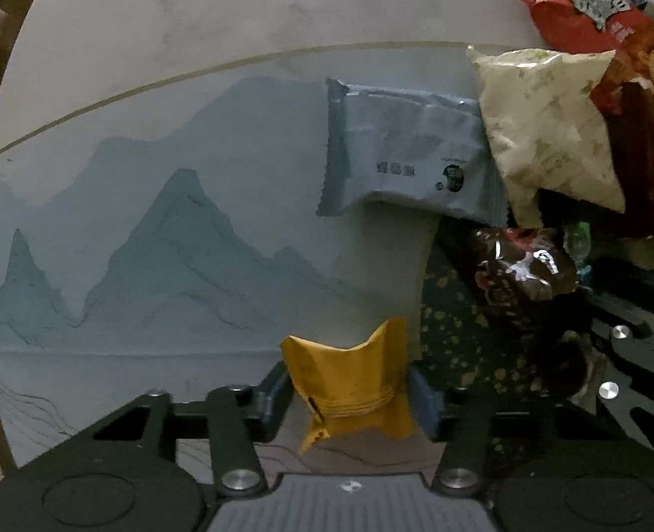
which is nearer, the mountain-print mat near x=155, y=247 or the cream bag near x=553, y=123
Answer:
cream bag
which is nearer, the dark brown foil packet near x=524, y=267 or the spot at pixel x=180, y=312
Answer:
dark brown foil packet near x=524, y=267
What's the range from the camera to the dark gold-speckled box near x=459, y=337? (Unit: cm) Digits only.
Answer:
15.8
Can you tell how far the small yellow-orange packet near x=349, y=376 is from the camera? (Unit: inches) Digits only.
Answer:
5.5
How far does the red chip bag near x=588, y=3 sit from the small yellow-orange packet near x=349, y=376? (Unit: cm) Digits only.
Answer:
21.8
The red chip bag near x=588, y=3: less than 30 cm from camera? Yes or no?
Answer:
yes
